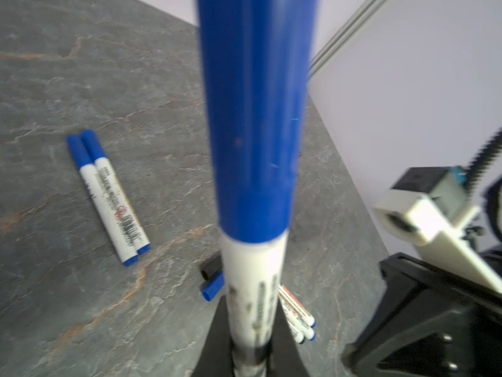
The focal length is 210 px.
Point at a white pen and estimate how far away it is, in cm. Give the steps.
Position in the image: (123, 246)
Edge pixels: (70, 136), (132, 263)
Apparent size = sqrt((132 - 70)^2 + (263 - 136)^2) = 141 px
Physical size ≈ 13.6 cm
Depth = focal length * physical size / apparent size = 210 * 13.6 / 141 = 20.3 cm
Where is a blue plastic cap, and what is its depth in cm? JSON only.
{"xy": [209, 292], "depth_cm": 23.4}
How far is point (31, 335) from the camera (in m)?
0.156
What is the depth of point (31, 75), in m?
0.227
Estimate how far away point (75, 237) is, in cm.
19.3
